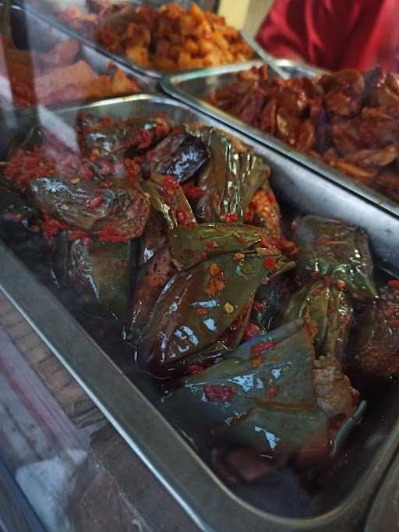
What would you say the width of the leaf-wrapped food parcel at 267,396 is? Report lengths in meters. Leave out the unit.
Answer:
0.064
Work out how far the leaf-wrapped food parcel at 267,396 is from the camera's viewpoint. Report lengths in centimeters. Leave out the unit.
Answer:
34.7
